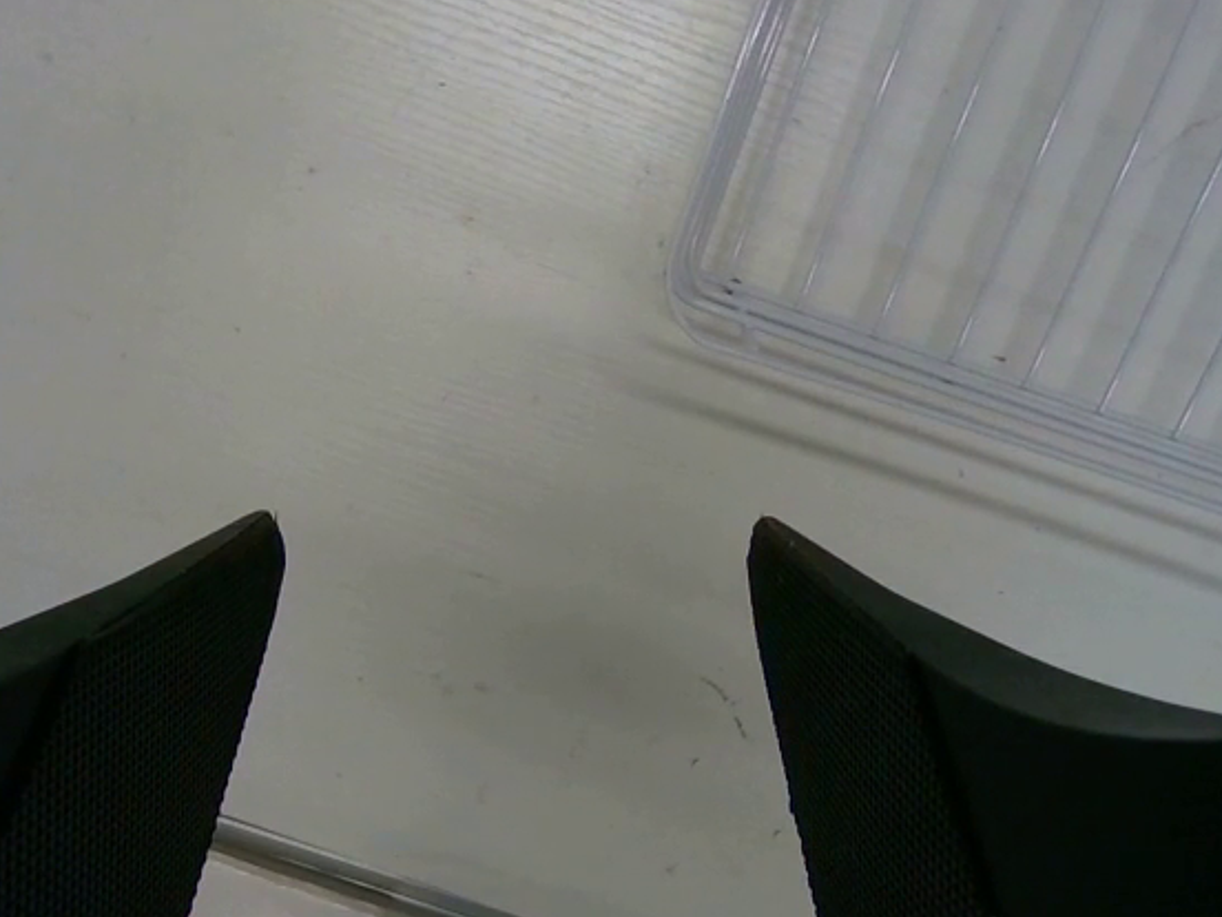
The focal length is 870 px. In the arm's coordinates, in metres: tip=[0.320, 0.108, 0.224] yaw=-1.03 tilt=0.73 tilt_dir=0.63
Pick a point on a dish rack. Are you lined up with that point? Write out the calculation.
Dish rack: at (977, 198)
Spot straight below the gripper: (579, 396)
Error right in the picture ≈ 0.152 m
Error up in the picture ≈ 0.080 m
Picture right, in the arm's axes = (cos(yaw), sin(yaw)) = (cos(-1.03), sin(-1.03)) = (0.515, -0.857)
Picture up, in the arm's axes = (-sin(yaw), cos(yaw)) = (0.857, 0.515)
Move = error right · picture right + error up · picture up = 0.152 · (0.515, -0.857) + 0.080 · (0.857, 0.515) = (0.147, -0.089) m
New position = tip + move = (0.320, 0.108) + (0.147, -0.089) = (0.467, 0.019) m
Length of the move = √(0.147² + (-0.089)²) = 0.172 m
Lined up (within 0.02 m)? 0.172 ≥ 0.02, so no
